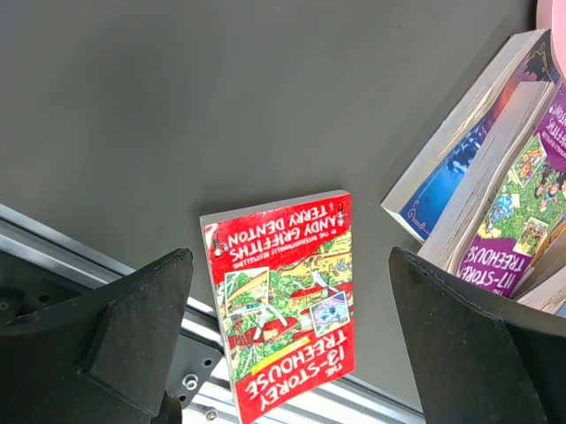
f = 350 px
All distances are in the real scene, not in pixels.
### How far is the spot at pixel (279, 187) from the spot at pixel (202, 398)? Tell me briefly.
Straight line: 21.3 cm.

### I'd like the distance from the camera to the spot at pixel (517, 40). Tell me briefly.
It's 32.0 cm away.

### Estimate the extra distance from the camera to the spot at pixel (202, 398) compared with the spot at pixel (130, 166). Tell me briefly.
The spot at pixel (202, 398) is farther by 7.4 cm.

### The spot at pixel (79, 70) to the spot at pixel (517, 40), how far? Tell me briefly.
It comes to 37.2 cm.

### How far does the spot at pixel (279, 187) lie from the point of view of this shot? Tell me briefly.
It's roughly 29.3 cm from the lens.

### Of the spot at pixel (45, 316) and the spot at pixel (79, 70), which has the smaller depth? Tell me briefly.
Closer: the spot at pixel (45, 316)

